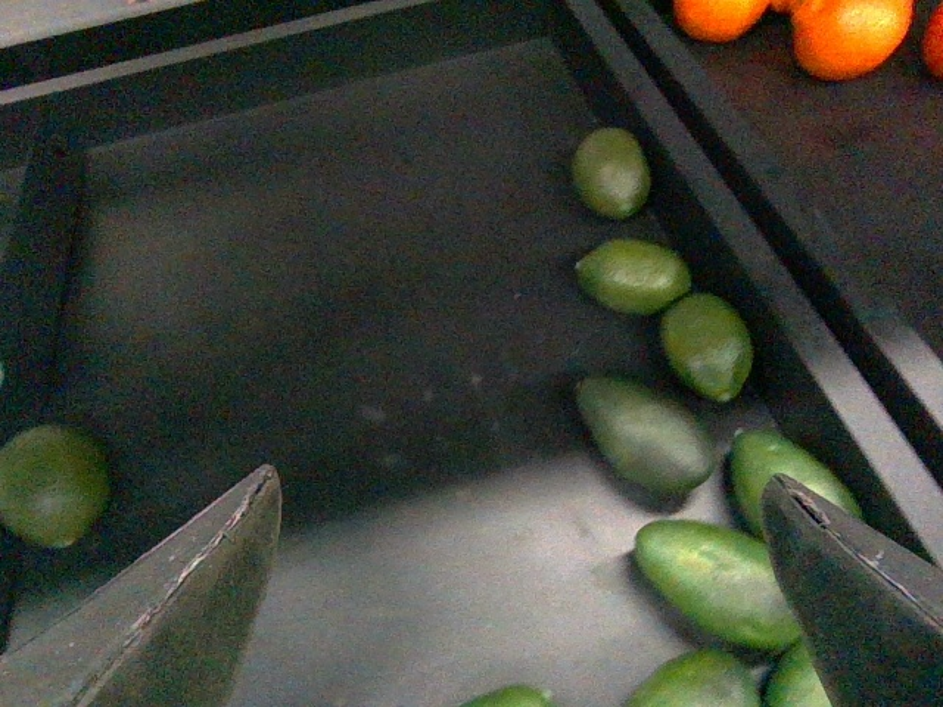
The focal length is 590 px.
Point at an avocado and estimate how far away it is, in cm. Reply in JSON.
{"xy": [643, 433], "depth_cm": 34.9}
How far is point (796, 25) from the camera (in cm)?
56.0
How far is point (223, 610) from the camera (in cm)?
8.1
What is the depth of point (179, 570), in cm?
7.3
